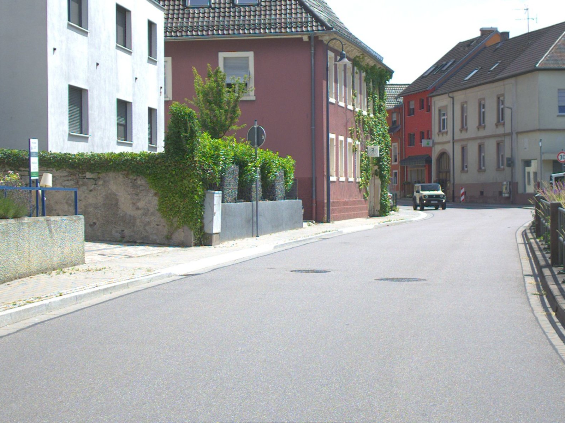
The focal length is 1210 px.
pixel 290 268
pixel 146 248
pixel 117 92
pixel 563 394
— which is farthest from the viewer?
pixel 117 92

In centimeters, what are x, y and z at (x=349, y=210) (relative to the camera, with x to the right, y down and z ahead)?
(275, -2, 4957)

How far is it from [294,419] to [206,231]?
66.7 feet

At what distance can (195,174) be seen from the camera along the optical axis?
2774 cm

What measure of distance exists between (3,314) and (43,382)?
3850 millimetres

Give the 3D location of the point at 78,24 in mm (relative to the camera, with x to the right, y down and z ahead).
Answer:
(-5285, -4829, 31317)

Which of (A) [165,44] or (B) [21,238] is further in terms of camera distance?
(A) [165,44]

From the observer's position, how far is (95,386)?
8977 millimetres

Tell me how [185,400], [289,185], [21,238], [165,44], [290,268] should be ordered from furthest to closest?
[165,44], [289,185], [290,268], [21,238], [185,400]

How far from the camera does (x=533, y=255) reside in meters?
25.4

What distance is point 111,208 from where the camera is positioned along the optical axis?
27.6m

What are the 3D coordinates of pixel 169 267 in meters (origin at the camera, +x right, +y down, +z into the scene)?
(-1.89, 0.93, 20.26)

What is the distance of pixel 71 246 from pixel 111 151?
49.3ft

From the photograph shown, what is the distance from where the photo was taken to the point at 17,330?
12.2m

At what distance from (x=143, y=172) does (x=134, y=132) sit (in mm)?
10170

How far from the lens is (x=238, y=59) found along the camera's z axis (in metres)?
47.0

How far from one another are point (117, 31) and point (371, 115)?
2172 centimetres

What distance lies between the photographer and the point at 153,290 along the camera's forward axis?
16.5 metres

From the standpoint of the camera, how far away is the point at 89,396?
8.43 m

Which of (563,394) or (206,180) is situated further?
(206,180)

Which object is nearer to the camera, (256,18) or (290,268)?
(290,268)

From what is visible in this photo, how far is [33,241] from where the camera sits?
1735cm

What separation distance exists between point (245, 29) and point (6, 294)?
32.8 meters
